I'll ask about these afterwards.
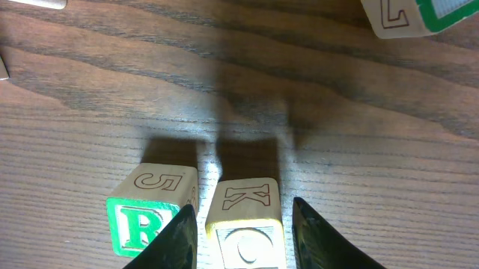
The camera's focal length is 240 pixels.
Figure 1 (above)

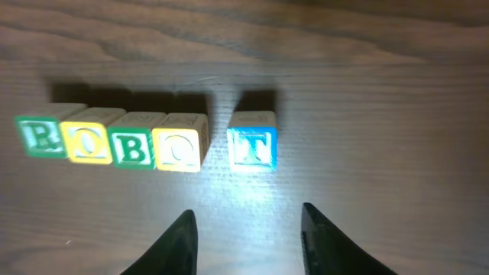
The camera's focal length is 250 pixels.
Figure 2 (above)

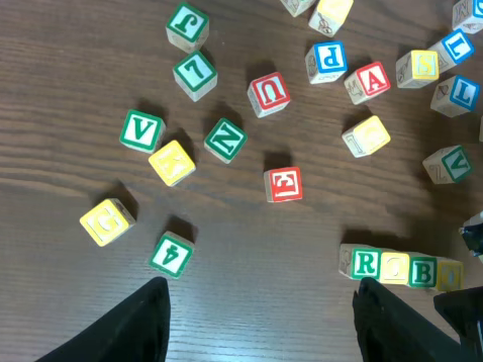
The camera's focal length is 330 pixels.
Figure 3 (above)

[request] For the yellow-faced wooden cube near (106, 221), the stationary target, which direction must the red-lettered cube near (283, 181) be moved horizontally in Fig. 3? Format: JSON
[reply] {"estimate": "left"}
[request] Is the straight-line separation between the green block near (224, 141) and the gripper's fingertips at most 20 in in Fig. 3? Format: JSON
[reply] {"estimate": true}
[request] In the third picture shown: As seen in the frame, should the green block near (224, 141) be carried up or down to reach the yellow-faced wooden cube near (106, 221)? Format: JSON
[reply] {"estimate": "down"}
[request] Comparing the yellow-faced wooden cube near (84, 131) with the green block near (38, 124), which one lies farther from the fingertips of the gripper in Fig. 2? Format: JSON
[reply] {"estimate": "green block"}
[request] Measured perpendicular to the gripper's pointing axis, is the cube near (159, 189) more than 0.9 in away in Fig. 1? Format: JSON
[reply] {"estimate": true}
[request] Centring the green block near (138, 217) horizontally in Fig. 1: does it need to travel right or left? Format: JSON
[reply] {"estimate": "right"}
